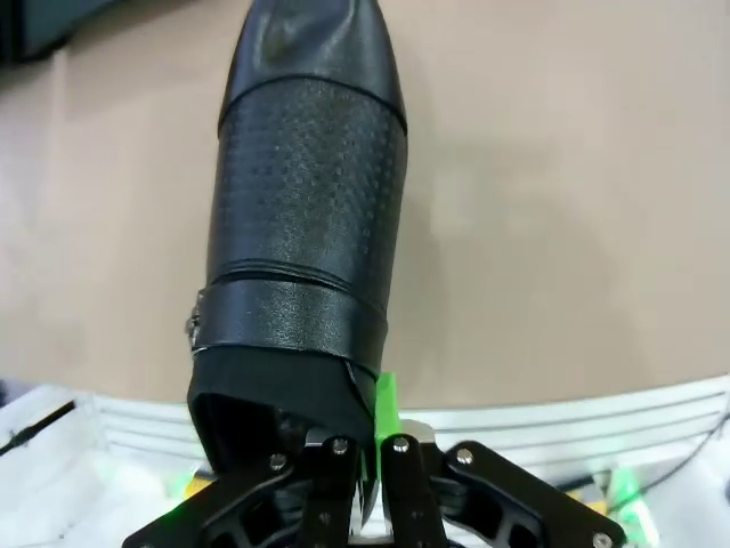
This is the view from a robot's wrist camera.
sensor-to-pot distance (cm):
Not in the image.
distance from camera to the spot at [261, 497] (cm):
9
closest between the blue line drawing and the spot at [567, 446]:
Not in view.
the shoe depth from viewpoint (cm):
12
